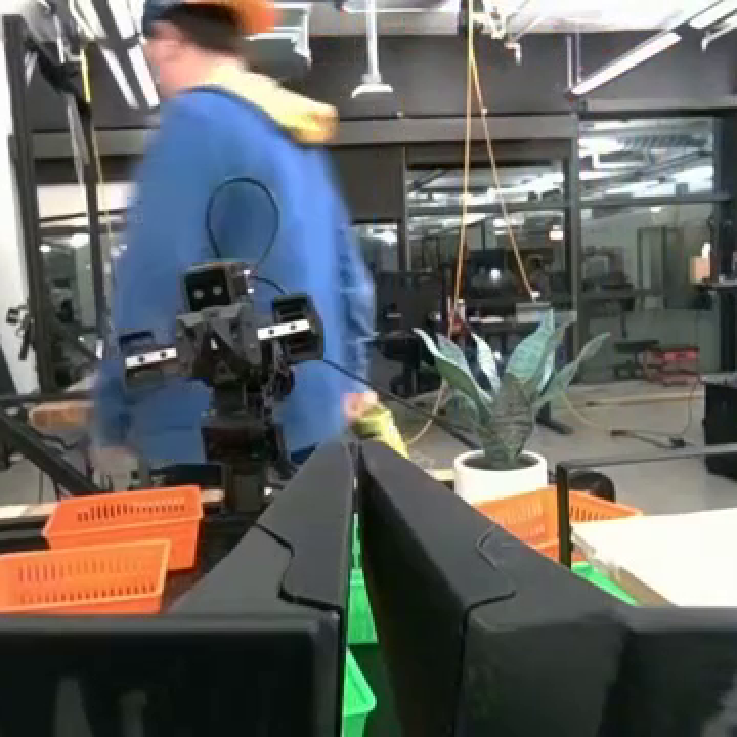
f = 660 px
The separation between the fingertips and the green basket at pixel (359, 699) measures 279mm.
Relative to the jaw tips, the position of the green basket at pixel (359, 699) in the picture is lower.
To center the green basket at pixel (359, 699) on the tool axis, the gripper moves 17mm right and 226mm down.
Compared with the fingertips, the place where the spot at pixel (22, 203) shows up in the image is higher.
